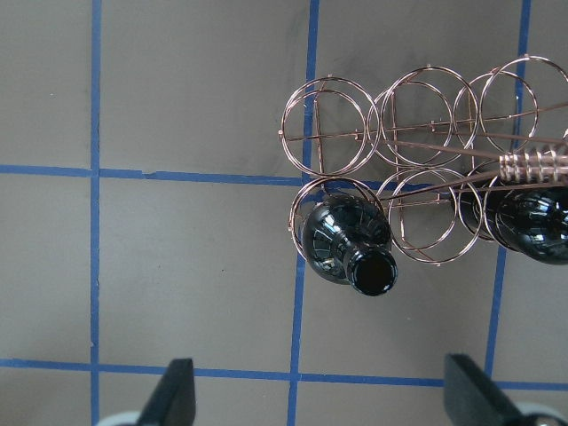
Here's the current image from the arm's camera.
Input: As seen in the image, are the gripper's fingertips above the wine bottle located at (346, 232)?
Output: No.
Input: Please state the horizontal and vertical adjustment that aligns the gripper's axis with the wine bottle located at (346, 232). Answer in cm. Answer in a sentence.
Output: The in-plane displacement from the gripper axis to the wine bottle located at (346, 232) amounts to 3.2 cm to the right and 3.1 cm up.
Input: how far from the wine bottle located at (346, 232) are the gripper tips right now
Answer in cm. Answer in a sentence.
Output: The fingertips are 15.3 cm from the wine bottle located at (346, 232).
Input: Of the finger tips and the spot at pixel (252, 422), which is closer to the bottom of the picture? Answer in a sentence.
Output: The spot at pixel (252, 422) is nearer the bottom of the picture than the finger tips.
